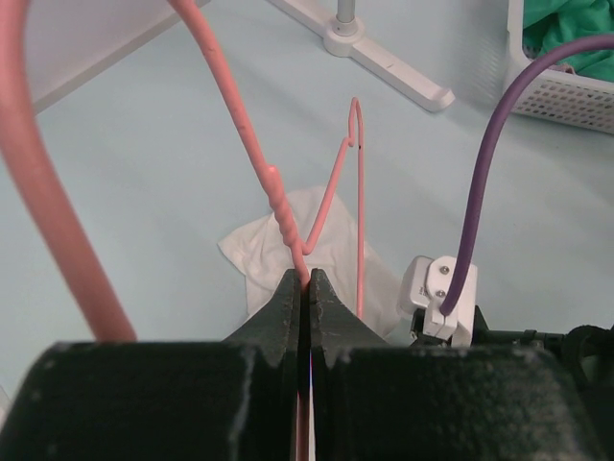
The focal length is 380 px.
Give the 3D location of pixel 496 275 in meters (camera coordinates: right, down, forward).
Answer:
(0.214, 0.048, 0.428)

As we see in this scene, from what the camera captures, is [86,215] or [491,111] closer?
[86,215]

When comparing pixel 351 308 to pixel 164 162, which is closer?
pixel 351 308

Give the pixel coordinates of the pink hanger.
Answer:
(235, 106)

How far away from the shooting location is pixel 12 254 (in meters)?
0.42

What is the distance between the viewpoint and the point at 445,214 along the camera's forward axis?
45.4 cm

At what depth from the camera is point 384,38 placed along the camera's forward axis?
56.1 cm

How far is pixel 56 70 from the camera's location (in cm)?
51.1

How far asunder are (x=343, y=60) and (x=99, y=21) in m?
0.34

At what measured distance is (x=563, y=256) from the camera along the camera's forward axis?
17.26 inches

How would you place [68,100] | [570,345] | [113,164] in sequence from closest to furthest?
[570,345], [113,164], [68,100]

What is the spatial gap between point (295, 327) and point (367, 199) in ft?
1.26

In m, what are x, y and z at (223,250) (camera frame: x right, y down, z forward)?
(-0.100, 0.019, 0.431)

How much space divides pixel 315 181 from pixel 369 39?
0.23 m

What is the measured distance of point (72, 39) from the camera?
50.1cm

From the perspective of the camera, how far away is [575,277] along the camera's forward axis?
429 millimetres

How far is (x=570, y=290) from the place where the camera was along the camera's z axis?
42.3 centimetres

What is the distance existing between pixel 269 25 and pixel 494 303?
1.640ft
